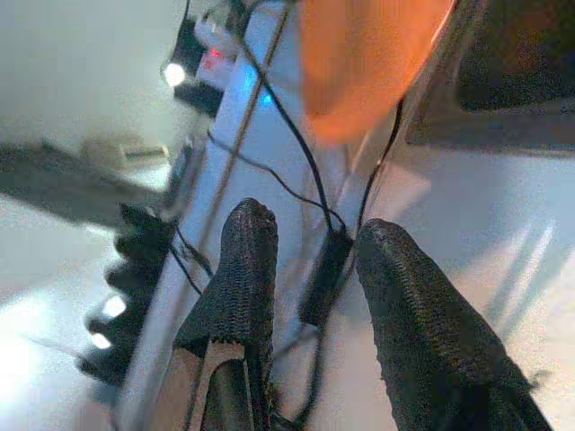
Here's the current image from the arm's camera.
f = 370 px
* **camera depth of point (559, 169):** 17.8 centimeters.
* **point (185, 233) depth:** 51.7 centimeters.
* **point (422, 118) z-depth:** 40.8 centimeters.
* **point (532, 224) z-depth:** 18.1 centimeters.
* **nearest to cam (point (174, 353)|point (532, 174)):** Point (174, 353).
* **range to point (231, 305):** 6.6 centimeters.
